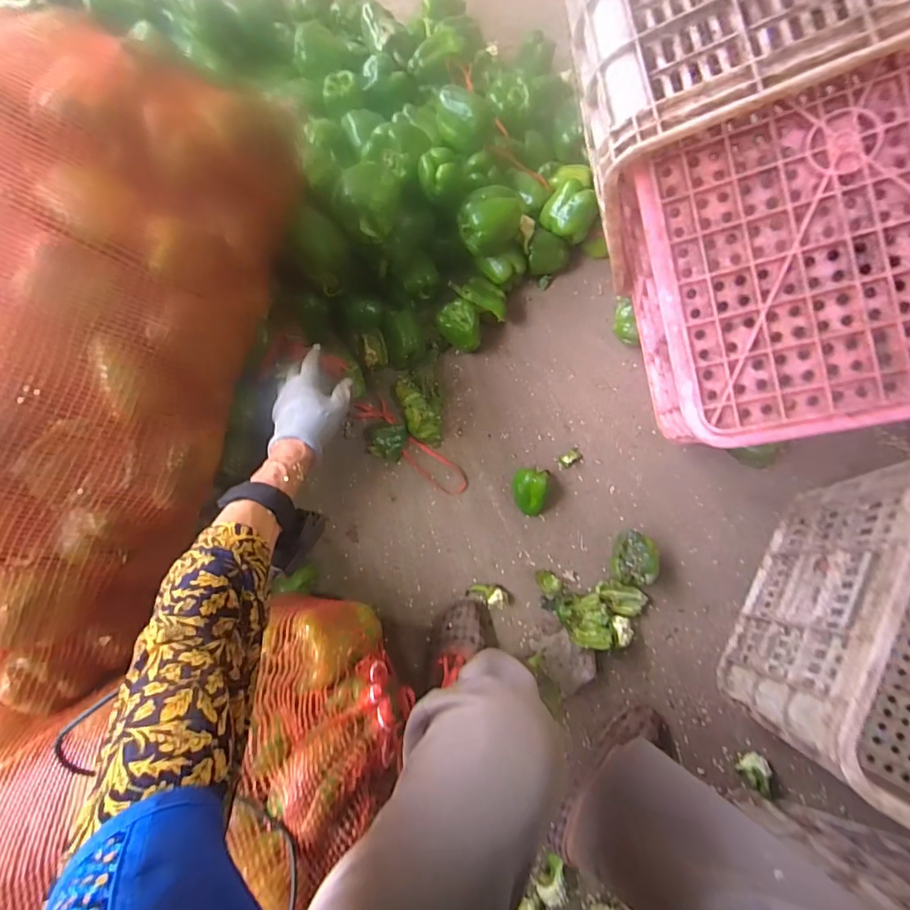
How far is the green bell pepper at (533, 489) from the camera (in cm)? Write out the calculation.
Edges: (531, 468), (531, 517)
True size ≈ 8.0 cm
Size in the image = 517 − 468 = 49 px
Focal length ≈ 470 px
Depth = focal length × true size / size in the image = 470 × 8.0 / 49 = 76.7 cm
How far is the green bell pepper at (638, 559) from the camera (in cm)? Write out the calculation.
Edges: (634, 529), (634, 586)
True size ≈ 8.9 cm
Size in the image = 586 − 529 = 57 px
Depth = focal length × true size / size in the image = 470 × 8.9 / 57 = 73.4 cm
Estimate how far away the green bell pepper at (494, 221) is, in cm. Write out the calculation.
Edges: (490, 185), (490, 256)
True size ≈ 11.1 cm
Size in the image = 256 − 185 = 71 px
Depth = focal length × true size / size in the image = 470 × 11.1 / 71 = 73.5 cm
